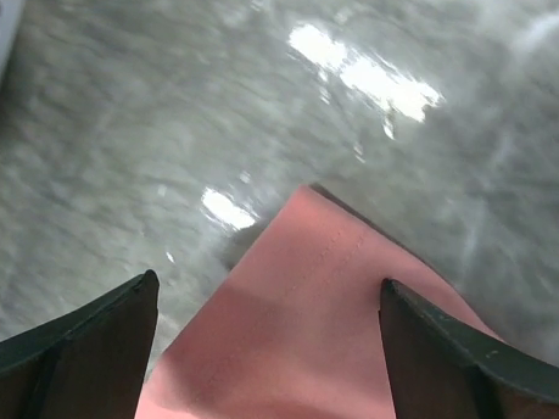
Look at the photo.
Let me know the depth of the surface at (426,250).
~14.7cm
camera distance: the surface at (499,373) less than the surface at (348,414)?
yes
Compute the depth of the surface at (432,89) in camera coordinates.
~13.9cm
I need the actual distance from the surface at (426,250) to the surface at (481,299), not the on-screen one.
~2.2cm
Of the surface at (42,285) and the surface at (179,400), which lies nearer to the camera?
the surface at (179,400)
Check whether the distance from the camera to the surface at (481,299) exceeds 6cm.
yes
Distance from the surface at (42,285) to the surface at (499,373)?
~19.3cm
How far off is the surface at (348,414) from the surface at (179,400)?
~5.7cm
